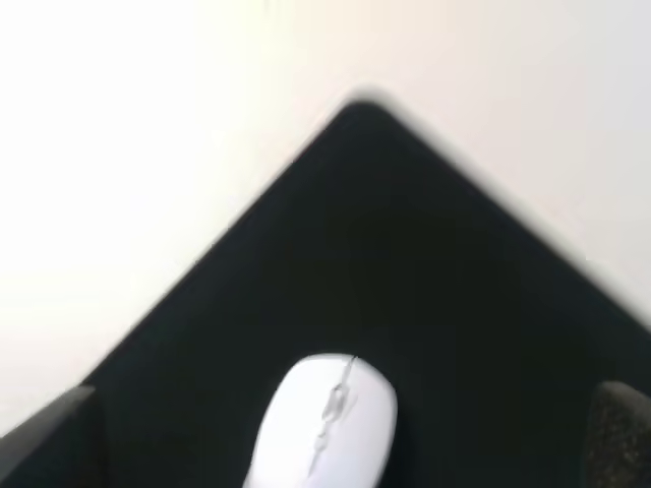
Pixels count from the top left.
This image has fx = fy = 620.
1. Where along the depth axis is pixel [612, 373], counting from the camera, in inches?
The camera is 11.9 inches from pixel [612, 373].
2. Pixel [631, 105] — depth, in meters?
Around 0.318 meters.
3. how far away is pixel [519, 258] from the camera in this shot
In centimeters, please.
I'd estimate 31.1 centimeters.
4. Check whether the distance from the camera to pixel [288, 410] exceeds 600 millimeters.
No.
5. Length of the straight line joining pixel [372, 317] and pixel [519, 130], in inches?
Roughly 4.8 inches in a straight line.
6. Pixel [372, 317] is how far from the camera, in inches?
I'd say 12.1 inches.
